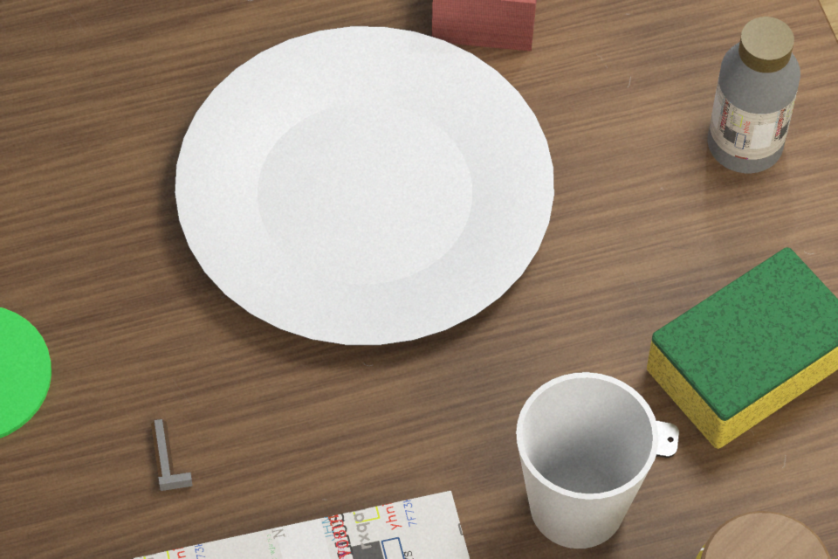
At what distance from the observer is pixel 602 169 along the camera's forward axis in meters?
1.565

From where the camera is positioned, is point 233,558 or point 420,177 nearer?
point 233,558

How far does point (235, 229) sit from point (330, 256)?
2.27 inches

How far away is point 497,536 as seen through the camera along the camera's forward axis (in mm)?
1441

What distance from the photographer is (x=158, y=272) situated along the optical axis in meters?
1.525

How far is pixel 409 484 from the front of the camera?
1.457m

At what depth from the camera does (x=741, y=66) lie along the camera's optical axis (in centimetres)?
149.7

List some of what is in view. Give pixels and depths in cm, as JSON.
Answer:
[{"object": "cup", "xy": [584, 455], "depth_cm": 145.2}, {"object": "plate", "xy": [364, 185], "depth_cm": 155.3}]

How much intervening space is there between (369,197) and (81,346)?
191 mm

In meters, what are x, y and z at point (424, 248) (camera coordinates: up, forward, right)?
(0.018, 1.531, 0.003)

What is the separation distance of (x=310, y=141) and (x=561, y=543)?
299mm

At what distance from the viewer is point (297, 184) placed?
1552mm

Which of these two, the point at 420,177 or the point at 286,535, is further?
the point at 420,177

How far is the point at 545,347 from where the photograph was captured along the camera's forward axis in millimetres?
1503

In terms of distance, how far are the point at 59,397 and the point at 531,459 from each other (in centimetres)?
27.3

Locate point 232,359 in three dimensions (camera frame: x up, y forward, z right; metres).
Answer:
(-0.046, 1.496, -0.106)

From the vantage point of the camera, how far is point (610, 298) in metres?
1.520

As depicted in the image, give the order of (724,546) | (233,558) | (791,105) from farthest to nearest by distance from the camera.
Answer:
(791,105) > (233,558) > (724,546)
